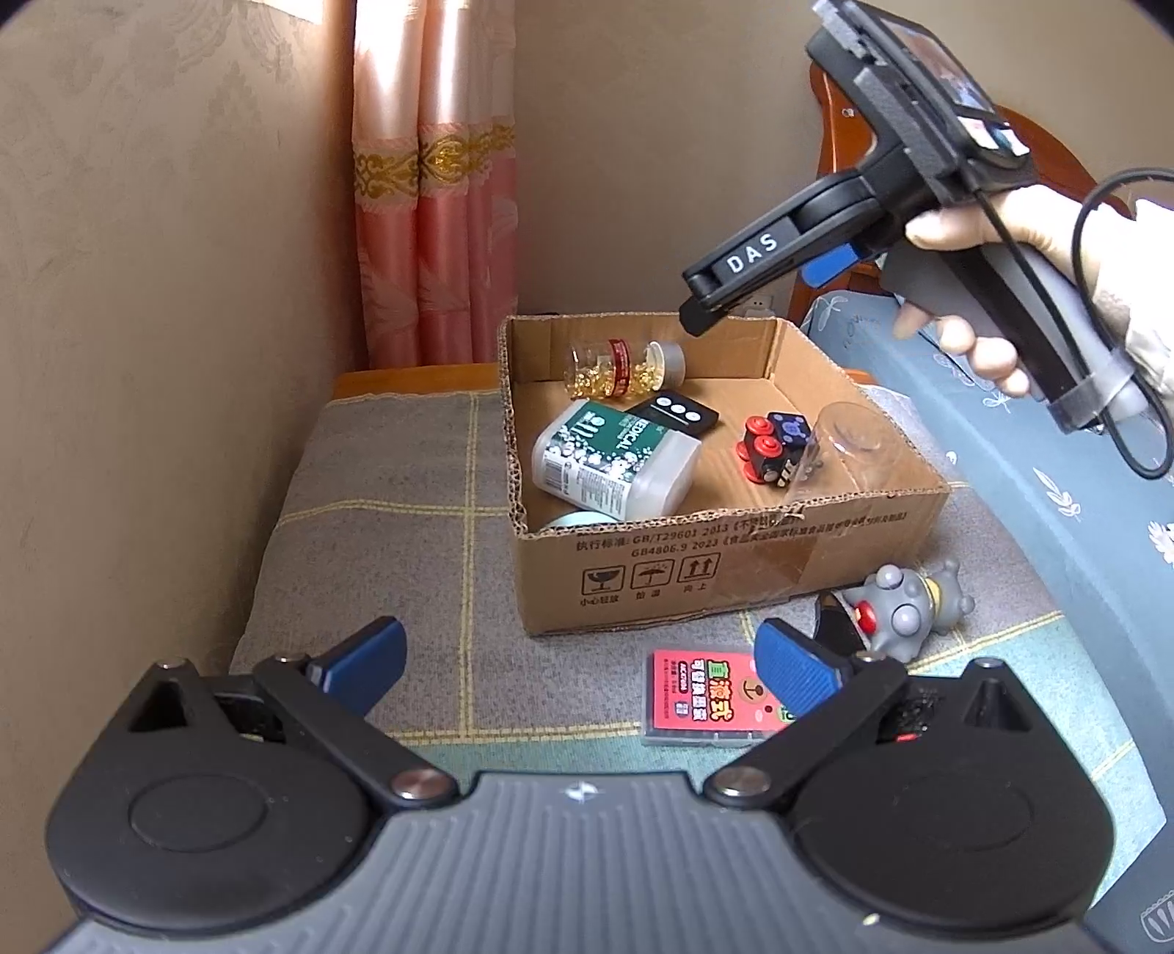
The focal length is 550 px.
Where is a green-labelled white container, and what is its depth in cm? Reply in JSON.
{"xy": [613, 459], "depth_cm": 29.8}
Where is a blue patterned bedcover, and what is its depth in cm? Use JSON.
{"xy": [1028, 470], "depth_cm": 63.2}
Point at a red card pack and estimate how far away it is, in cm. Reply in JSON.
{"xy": [709, 698], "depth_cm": 24.6}
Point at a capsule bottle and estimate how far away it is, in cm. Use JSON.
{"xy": [624, 364], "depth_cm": 40.8}
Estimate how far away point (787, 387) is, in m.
0.455
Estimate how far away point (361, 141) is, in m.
0.432
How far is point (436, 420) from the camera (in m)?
0.412
